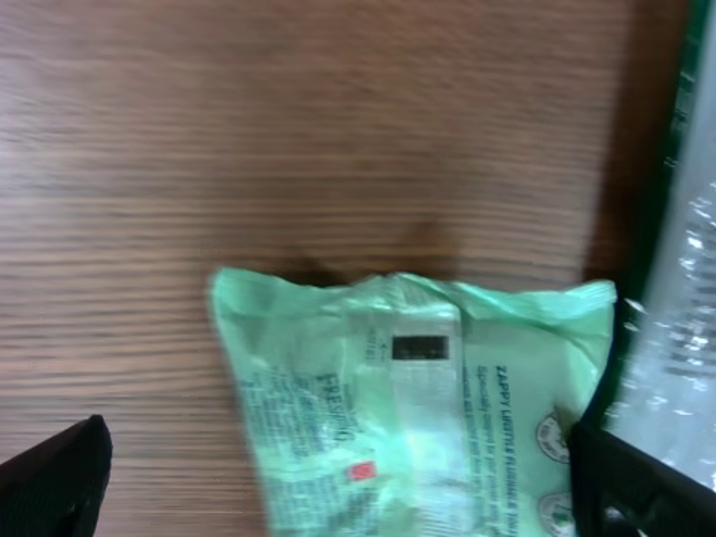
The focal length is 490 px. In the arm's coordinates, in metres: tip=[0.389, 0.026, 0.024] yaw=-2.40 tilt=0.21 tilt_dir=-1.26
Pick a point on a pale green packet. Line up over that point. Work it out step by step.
Pale green packet: pixel (416, 379)
Going straight down, the gripper lands at: (330, 403)
Offset right in the image: about 0.018 m
Offset up in the image: about 0.009 m
Image right, in the arm's axes = (cos(yaw), sin(yaw)) = (cos(-2.40), sin(-2.40)) = (-0.737, -0.675)
Image up, in the arm's axes = (-sin(yaw), cos(yaw)) = (0.675, -0.737)
Move = offset right * image right + offset up * image up = 0.018 * (-0.737, -0.675) + 0.009 * (0.675, -0.737) = (-0.007, -0.019) m
New position = tip + move = (0.389, 0.026) + (-0.007, -0.019) = (0.382, 0.007) m
Length of the move = sqrt((-0.007)^2 + (-0.019)^2) = 0.02025 m
Lined up to begin with (within 0.02 m)? 0.02025 >= 0.02, so no
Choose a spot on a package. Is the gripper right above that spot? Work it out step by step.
Package: pixel (715, 409)
Going straight down, the gripper lands at: (330, 403)
Offset right in the image: about 0.100 m
Offset up in the image: about -0.008 m
Image right, in the arm's axes = (cos(yaw), sin(yaw)) = (cos(-2.40), sin(-2.40)) = (-0.737, -0.675)
Image up, in the arm's axes = (-sin(yaw), cos(yaw)) = (0.675, -0.737)
Move = offset right * image right + offset up * image up = 0.100 * (-0.737, -0.675) + (-0.008) * (0.675, -0.737) = (-0.079, -0.062) m
New position = tip + move = (0.389, 0.026) + (-0.079, -0.062) = (0.310, -0.036) m
Length of the move = sqrt((-0.079)^2 + (-0.062)^2) = 0.100 m
Lined up (within 0.02 m)? 0.100 >= 0.02, so no
